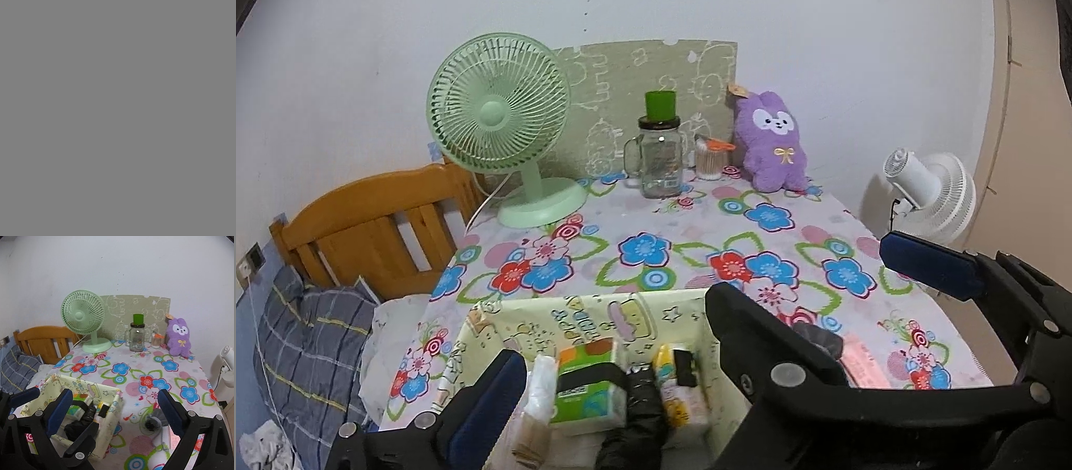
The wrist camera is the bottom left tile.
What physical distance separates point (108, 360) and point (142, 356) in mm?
162

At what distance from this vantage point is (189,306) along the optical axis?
1.657 ft

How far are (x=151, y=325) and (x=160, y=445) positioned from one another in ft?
1.945

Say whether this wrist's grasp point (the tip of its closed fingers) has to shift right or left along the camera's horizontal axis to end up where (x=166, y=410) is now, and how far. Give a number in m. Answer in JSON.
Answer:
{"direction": "right", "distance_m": 0.048}

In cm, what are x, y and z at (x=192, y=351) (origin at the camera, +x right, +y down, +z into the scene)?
(51.0, -1.8, 62.7)

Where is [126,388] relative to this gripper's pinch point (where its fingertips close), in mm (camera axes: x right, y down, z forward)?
(34, 73, 225)

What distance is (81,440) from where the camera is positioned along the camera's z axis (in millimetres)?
70

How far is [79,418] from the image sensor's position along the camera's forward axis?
0.666 ft

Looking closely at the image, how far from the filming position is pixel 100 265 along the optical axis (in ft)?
1.619

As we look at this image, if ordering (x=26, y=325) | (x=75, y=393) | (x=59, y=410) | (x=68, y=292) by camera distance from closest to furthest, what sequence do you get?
1. (x=59, y=410)
2. (x=75, y=393)
3. (x=68, y=292)
4. (x=26, y=325)

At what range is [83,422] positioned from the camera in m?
0.194

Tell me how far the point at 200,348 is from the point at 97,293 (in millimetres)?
750

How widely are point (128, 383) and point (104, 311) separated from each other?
30.6 cm

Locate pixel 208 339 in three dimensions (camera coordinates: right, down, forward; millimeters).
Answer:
(616, -102, 553)

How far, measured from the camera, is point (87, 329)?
1.580 feet

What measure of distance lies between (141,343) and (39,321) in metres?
0.850

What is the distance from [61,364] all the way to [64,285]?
0.530 metres

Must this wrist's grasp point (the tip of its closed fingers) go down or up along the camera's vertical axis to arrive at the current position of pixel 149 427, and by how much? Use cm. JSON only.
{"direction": "down", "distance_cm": 12.7}

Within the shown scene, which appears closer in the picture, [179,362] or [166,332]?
[179,362]

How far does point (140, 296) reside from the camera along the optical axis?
0.558 meters

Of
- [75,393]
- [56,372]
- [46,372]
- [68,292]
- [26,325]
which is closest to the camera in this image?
[75,393]

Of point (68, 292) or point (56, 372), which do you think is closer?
point (56, 372)

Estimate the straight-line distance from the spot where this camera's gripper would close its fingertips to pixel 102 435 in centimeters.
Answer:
8.9

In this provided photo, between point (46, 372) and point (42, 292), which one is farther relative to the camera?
point (42, 292)

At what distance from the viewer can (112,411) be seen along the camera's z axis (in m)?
0.181

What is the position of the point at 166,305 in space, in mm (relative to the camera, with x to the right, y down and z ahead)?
(280, -275, 544)

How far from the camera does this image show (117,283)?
543 millimetres
